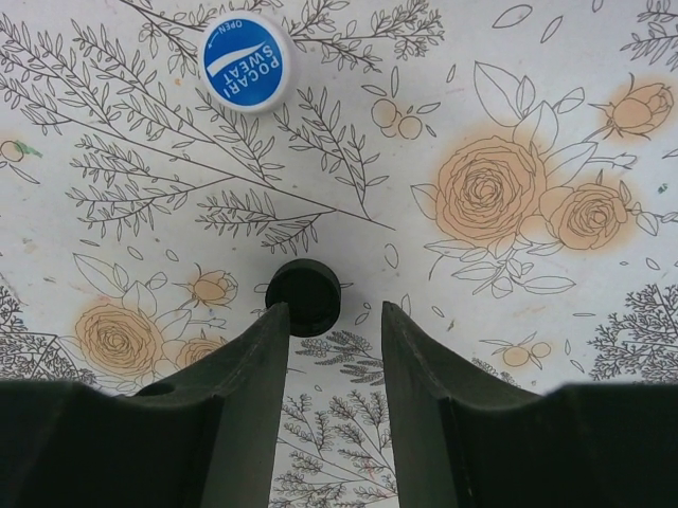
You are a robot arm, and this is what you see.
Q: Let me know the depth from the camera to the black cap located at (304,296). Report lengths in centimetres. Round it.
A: around 17 centimetres
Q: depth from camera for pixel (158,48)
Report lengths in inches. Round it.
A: around 6 inches
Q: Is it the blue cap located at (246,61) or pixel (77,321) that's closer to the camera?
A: the blue cap located at (246,61)
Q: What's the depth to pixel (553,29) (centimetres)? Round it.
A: around 13 centimetres
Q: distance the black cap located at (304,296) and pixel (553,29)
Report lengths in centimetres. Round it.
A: around 13 centimetres
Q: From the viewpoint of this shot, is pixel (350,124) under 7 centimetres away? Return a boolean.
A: false
